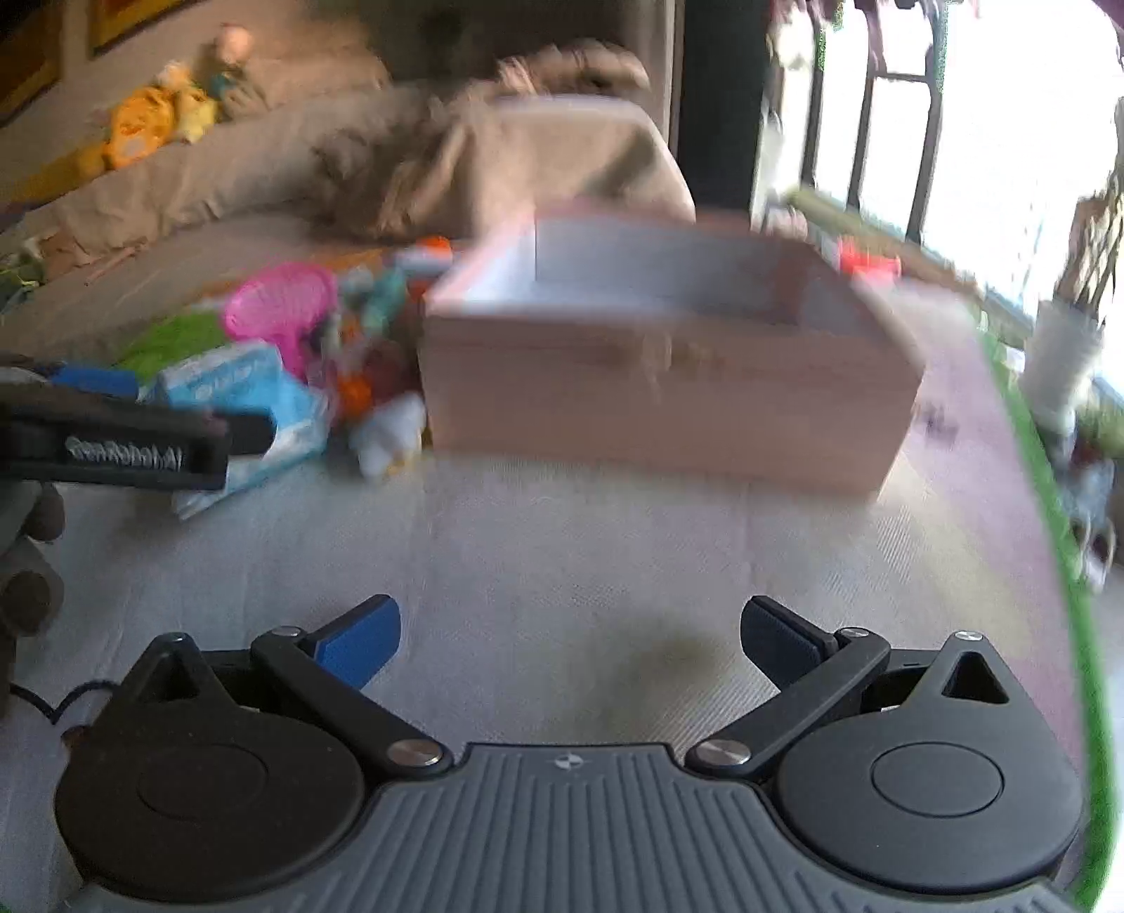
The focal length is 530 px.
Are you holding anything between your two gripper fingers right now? No, nothing is held.
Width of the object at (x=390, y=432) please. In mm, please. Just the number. 35
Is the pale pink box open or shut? The pale pink box is open at the top.
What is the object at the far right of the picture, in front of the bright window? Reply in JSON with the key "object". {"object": "potted plant"}
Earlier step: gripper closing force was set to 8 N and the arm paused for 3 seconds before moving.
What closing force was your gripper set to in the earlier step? The gripper closing force was set to 8 N.
